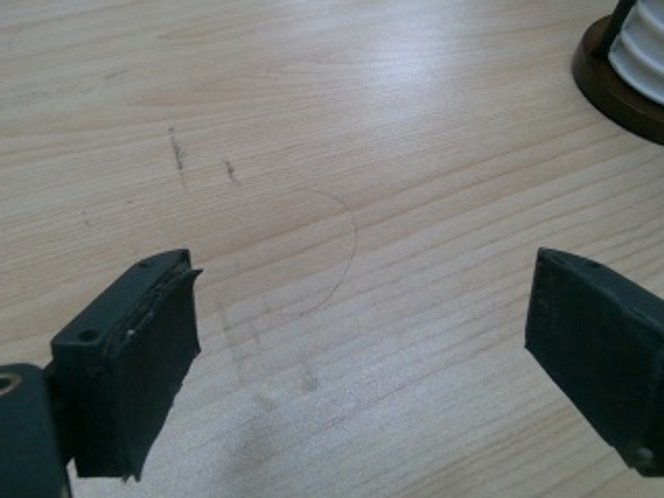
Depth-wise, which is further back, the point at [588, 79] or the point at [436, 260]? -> point at [588, 79]
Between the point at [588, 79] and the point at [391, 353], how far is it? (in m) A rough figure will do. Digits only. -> 0.18
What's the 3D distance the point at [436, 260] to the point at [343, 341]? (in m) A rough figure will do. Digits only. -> 0.05
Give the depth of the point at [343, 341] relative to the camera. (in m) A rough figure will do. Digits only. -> 0.16
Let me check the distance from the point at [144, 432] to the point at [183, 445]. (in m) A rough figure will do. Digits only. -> 0.07
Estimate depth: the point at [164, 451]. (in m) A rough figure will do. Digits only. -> 0.14
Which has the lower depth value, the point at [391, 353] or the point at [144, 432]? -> point at [144, 432]
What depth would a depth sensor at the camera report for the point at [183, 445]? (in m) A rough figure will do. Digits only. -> 0.14
